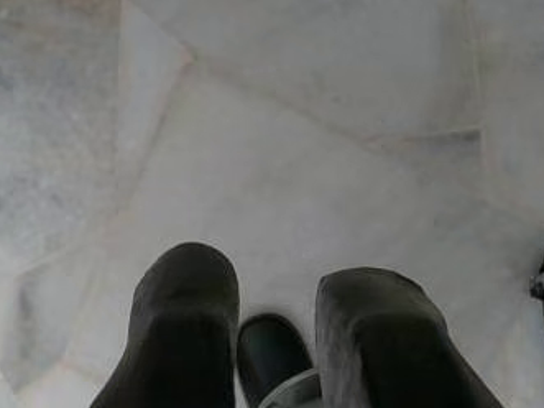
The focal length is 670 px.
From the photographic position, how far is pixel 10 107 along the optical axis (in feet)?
2.012

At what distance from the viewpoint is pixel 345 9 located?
2.070 feet

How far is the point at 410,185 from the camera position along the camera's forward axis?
2.088 feet

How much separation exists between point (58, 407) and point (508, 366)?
432 millimetres

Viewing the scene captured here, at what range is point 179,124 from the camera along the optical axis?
0.623 metres

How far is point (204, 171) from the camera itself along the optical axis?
0.625 meters

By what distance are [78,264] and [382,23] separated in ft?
1.178

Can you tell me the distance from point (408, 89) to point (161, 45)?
0.757ft

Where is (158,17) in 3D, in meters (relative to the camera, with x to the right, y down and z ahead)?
(-0.105, -0.170, 0.620)

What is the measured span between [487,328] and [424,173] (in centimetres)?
15.9

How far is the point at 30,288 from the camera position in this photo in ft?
2.022

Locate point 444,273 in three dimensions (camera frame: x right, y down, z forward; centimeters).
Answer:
(16.2, 6.7, 63.9)

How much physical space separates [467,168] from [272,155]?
18.3cm

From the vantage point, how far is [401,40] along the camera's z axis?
635 millimetres

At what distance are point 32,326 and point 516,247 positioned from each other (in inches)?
18.27

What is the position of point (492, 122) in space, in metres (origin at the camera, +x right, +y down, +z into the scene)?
(0.203, -0.074, 0.640)

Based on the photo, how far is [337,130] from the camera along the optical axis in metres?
0.632

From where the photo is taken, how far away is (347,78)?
2.073 ft
